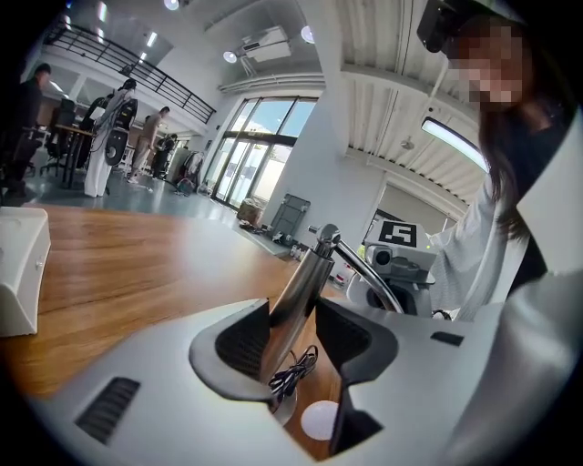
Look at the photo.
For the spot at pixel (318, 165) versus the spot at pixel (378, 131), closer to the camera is the spot at pixel (378, 131).
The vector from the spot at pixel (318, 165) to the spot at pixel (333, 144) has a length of 0.6 m.
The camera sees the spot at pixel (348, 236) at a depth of 2.7 m.
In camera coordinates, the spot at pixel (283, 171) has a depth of 3.2 m.
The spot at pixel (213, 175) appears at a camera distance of 4.3 m.
